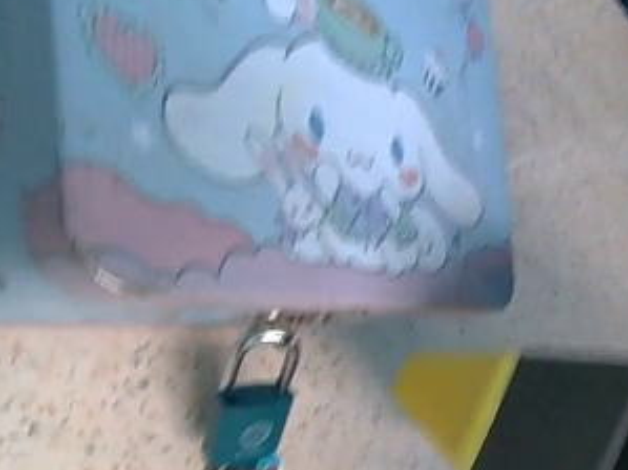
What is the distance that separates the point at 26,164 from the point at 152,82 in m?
0.03

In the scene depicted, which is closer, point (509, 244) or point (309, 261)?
point (309, 261)

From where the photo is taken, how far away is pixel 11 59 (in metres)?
0.18

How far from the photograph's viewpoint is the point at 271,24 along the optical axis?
0.697 ft

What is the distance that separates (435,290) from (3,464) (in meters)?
0.13

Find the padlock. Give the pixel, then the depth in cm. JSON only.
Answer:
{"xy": [255, 426], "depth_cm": 24.8}

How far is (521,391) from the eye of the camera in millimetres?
203

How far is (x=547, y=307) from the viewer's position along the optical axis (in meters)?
0.47

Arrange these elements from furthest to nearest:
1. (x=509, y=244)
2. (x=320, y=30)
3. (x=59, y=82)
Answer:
(x=509, y=244) > (x=320, y=30) > (x=59, y=82)

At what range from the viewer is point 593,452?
0.20 meters

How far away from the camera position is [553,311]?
472 mm

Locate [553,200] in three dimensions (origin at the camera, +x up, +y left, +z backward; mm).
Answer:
(22, -149, -498)

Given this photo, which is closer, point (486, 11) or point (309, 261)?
point (309, 261)

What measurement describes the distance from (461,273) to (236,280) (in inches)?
3.76

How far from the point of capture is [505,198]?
0.29 meters

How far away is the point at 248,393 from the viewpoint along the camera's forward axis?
9.77 inches

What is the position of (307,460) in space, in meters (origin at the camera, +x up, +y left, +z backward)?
(-0.083, 0.002, -0.297)
